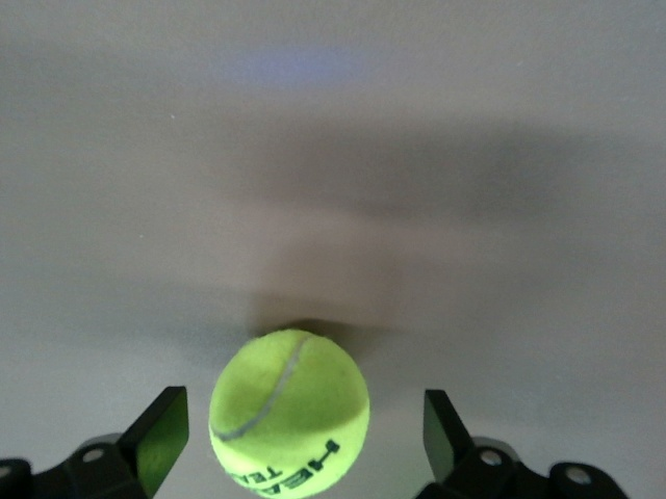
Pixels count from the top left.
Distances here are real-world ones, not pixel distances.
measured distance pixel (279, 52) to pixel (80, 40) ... 6.5 cm
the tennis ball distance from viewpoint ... 14.0 cm
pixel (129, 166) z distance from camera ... 15.1 cm
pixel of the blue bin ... not visible
